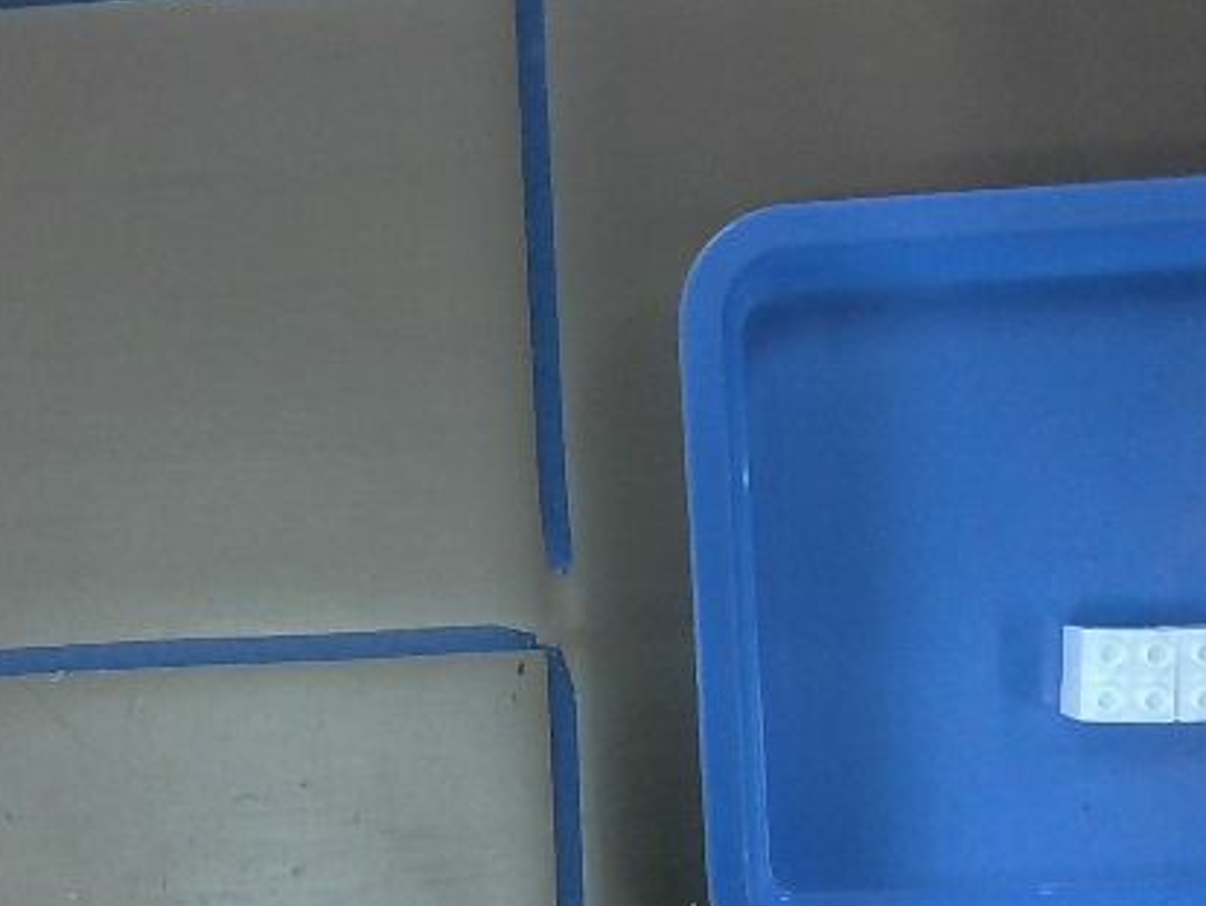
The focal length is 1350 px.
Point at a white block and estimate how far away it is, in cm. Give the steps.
Pixel: (1117, 668)
Edges: (1118, 630), (1118, 721)
Size in the image = 721 - 630 = 91 px
Real size ≈ 3.1 cm
Depth = focal length × real size / size in the image = 1350 × 3.1 / 91 = 46.0 cm
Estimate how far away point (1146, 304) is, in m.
0.475
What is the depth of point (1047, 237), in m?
0.451
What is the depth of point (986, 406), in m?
0.480
